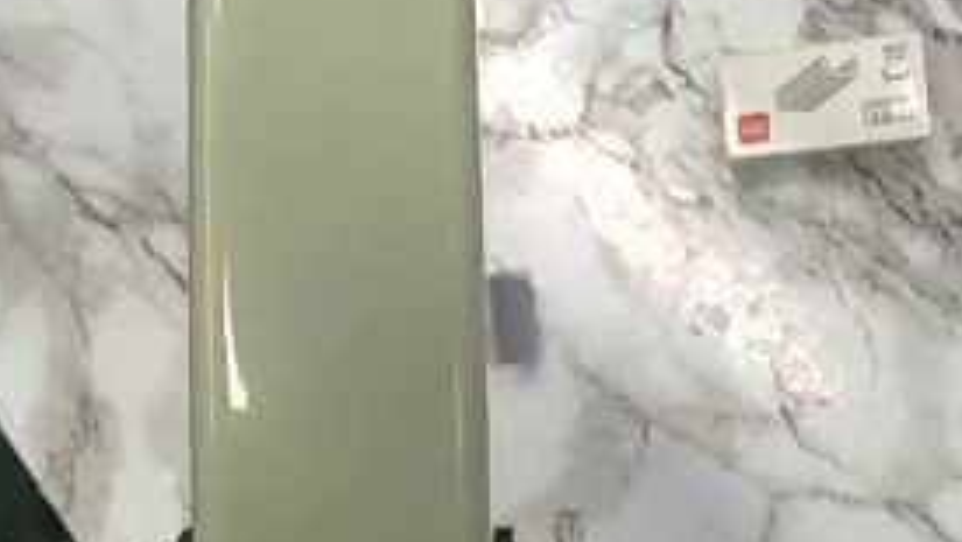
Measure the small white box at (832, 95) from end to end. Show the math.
True size ≈ 5.3 cm
Edges: (725, 108), (926, 84)
Apparent size = sqrt((926 - 725)^2 + (108 - 84)^2) = 202 px
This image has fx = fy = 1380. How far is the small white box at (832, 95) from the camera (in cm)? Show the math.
Distance = focal length * true size / apparent size = 1380 * 5.3 / 202 = 36.2 cm
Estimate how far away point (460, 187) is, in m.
0.127
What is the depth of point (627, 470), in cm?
38.9
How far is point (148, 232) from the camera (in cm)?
44.8
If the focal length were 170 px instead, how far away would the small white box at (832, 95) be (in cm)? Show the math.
Distance = focal length * true size / apparent size = 170 * 5.3 / 202 = 4.5 cm
